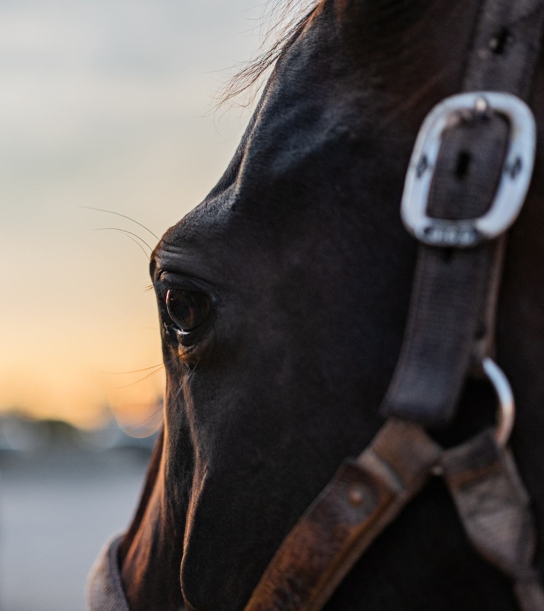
Operator: How far does the metal buckle @ column 507, row 183 sit from the metal ring @ column 502, row 399? I need it in centimeters. No need to be exact. Say it as you would aloud.
Robot: eight centimetres
Operator: How far should the jaws open to grab the metal buckle @ column 507, row 183? I need it in centimeters. No need to be exact. Say it as you would aloud.
Robot: five centimetres
Operator: Estimate how far from the lens the metal buckle @ column 507, row 183 is. I need it in centimeters. No need to be exact. Say it as you would aloud.
Robot: forty-two centimetres
